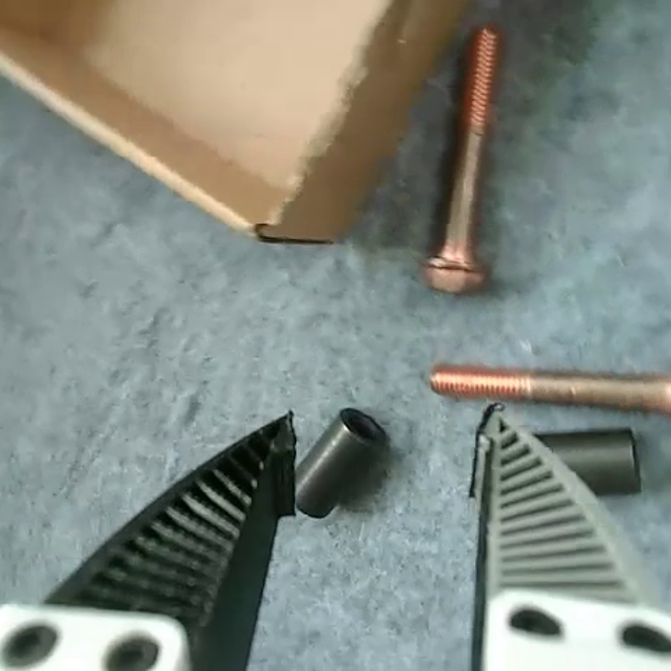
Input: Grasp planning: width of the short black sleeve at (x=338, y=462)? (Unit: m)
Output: 0.018 meters
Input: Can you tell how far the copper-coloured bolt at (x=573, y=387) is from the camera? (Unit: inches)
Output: Depth: 6.6 inches.
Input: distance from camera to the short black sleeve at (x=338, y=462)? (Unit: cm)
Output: Estimated at 19.5 centimeters.
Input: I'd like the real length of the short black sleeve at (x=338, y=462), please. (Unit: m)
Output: It's 0.038 meters long.
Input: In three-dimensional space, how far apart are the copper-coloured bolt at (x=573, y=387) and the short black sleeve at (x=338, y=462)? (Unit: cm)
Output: Roughly 7.2 centimeters in a straight line.
